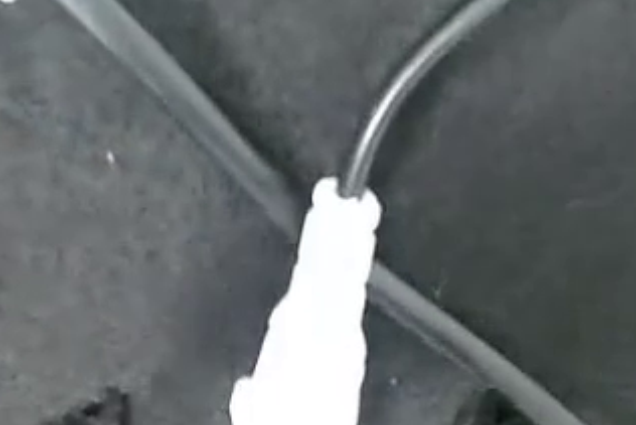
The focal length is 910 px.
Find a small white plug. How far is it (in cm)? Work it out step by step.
Position in the image: (292, 409)
Opposite edges: (250, 374), (360, 382)
Size in the image = sqrt((360 - 250)^2 + (382 - 374)^2) = 110 px
Physical size ≈ 1.5 cm
Depth = focal length * physical size / size in the image = 910 * 1.5 / 110 = 12.4 cm
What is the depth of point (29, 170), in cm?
11.6
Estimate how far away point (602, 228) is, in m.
0.117
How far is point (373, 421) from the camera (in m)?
0.135
